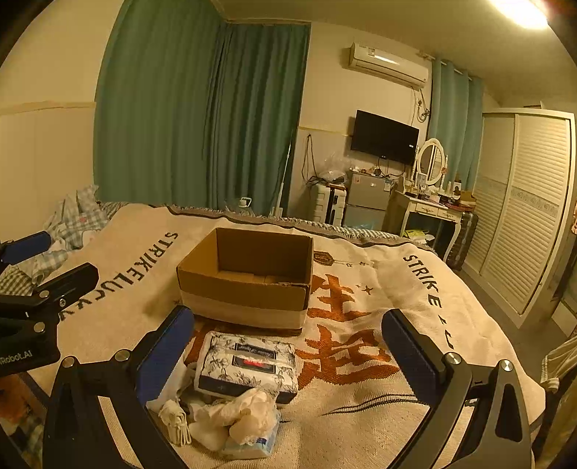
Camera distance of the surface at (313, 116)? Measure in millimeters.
About 2027 mm.
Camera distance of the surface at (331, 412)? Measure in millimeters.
About 190 mm.
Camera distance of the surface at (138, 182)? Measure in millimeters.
About 1144 mm.
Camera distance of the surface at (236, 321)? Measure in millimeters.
About 340 mm.
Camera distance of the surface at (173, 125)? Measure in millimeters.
About 1390 mm.
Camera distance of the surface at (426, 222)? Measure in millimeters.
About 2142 mm.
